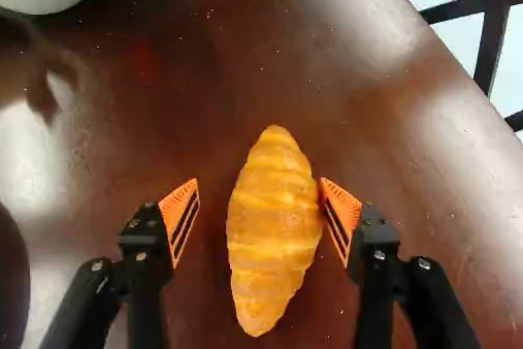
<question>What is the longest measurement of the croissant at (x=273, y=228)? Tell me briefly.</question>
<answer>13.9 cm end to end.</answer>
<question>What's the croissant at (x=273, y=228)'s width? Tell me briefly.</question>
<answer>Around 6.5 cm across.</answer>
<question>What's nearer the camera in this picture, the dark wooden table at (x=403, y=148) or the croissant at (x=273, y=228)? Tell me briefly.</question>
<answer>The croissant sits closer.</answer>
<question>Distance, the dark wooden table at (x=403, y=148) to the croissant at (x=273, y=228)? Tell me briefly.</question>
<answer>It's about 13.0 cm.</answer>
